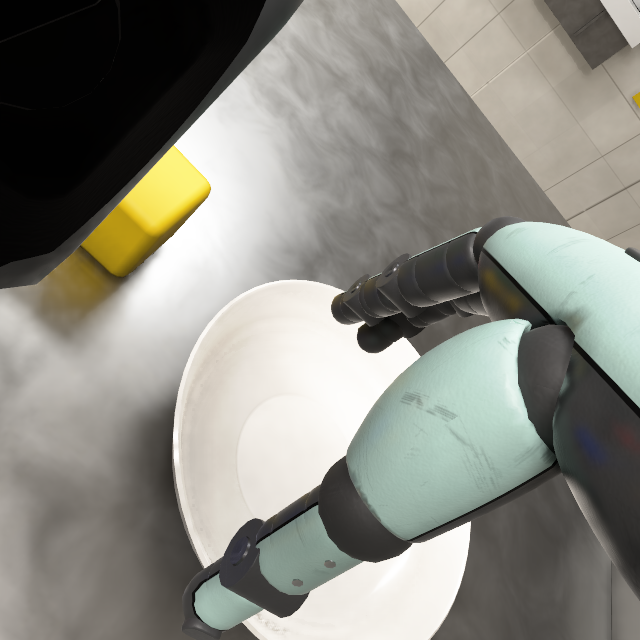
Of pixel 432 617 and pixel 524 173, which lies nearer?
pixel 432 617

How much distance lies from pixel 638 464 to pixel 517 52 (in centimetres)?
345.6

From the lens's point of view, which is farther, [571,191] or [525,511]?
[571,191]

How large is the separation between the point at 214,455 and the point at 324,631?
4.77 inches

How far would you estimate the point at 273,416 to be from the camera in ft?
1.245

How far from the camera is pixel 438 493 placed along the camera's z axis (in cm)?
8.0

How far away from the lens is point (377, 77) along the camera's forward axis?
0.717 m

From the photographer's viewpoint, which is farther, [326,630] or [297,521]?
[326,630]

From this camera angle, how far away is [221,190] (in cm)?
44.5

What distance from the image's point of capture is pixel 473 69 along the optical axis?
10.255 ft

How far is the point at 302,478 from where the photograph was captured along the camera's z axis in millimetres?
374

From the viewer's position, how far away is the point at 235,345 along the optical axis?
36.3 cm

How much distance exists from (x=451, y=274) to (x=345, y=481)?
0.194ft

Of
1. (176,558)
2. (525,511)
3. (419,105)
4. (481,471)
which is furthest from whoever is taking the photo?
(419,105)

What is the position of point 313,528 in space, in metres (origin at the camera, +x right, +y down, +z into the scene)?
(-0.001, 0.037, 0.095)

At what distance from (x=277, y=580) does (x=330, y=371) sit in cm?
32.1

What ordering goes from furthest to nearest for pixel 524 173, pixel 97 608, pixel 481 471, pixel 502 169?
pixel 524 173, pixel 502 169, pixel 97 608, pixel 481 471

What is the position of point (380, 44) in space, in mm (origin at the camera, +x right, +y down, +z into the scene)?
(86, -389, 766)

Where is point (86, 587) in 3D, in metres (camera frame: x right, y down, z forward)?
(-0.117, 0.134, 0.272)

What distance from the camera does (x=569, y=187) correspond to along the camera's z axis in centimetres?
332.6

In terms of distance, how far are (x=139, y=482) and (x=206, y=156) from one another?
0.880 ft

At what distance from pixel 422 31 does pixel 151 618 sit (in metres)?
3.418

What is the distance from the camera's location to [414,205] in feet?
2.115
